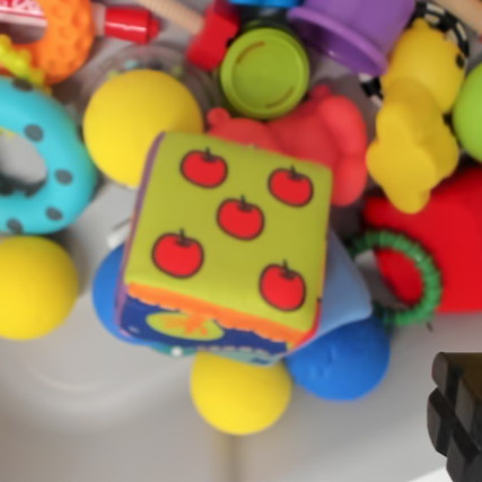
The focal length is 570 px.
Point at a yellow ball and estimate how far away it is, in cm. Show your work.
Position in the image: (24, 281)
Edges: (22, 236), (22, 339)
Apparent size = 339 - 236 = 103 px
Real size ~ 5.8 cm
Distance from the camera = focal length * real size / apparent size = 570 * 5.8 / 103 = 32.1 cm
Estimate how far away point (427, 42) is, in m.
0.29
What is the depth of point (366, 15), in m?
0.28
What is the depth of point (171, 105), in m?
0.28
